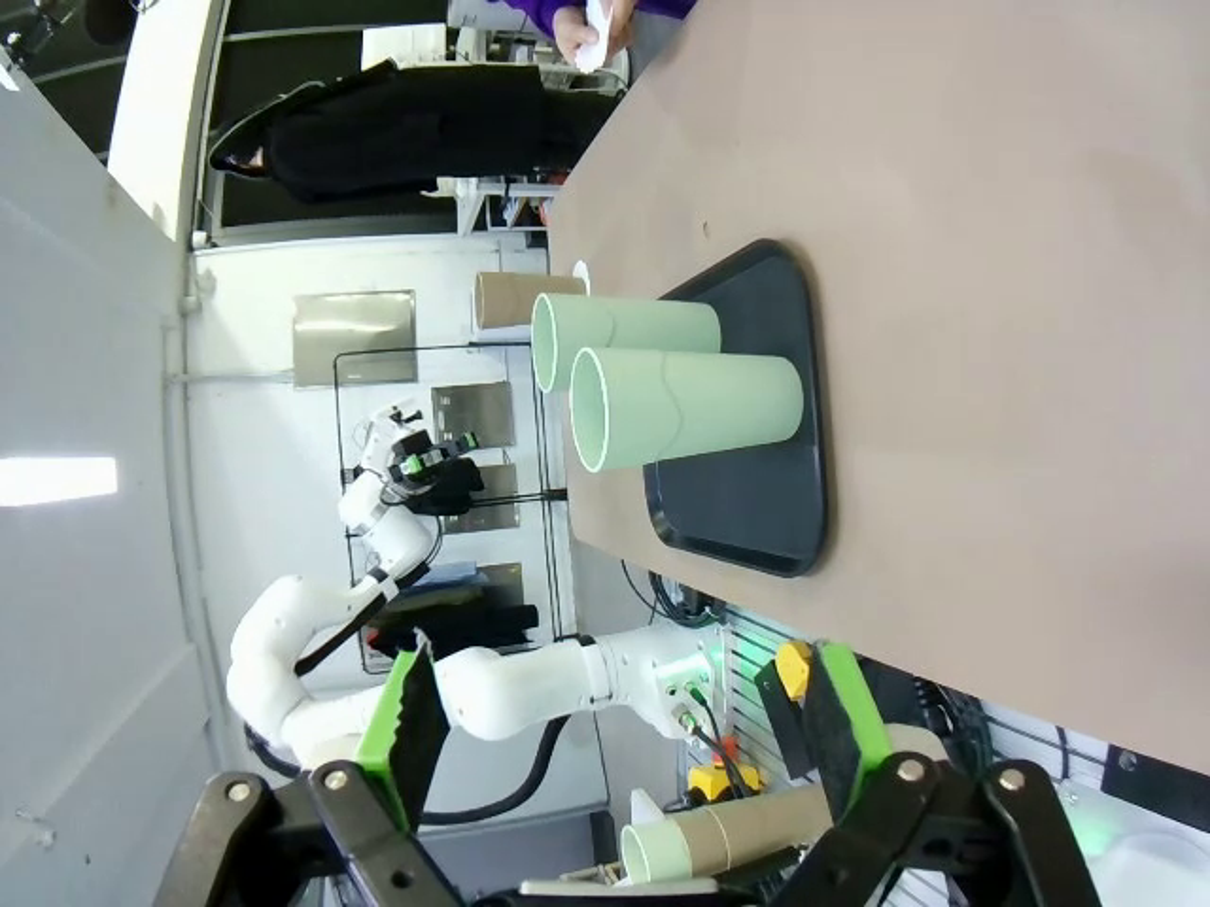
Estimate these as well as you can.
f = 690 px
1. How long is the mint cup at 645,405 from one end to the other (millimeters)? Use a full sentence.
Judging from the image, the mint cup at 645,405 is about 172 mm long.
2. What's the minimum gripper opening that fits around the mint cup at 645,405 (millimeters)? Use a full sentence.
Width-wise, the mint cup at 645,405 comes in at 70 mm.
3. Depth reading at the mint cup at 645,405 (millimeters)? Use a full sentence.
The distance from the camera to the mint cup at 645,405 comes out to 445 mm.
